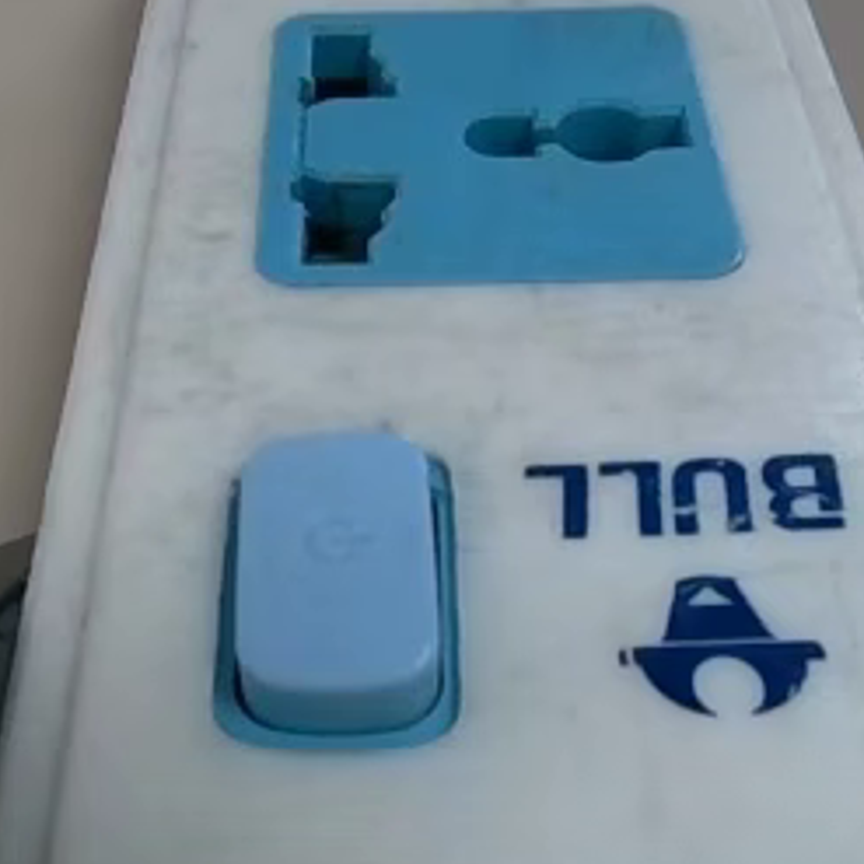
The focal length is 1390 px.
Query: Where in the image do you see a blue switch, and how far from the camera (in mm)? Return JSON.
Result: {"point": [337, 585], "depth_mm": 71}
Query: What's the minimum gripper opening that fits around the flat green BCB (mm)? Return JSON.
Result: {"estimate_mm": null}
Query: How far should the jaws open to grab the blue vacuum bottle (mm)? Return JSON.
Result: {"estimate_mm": null}
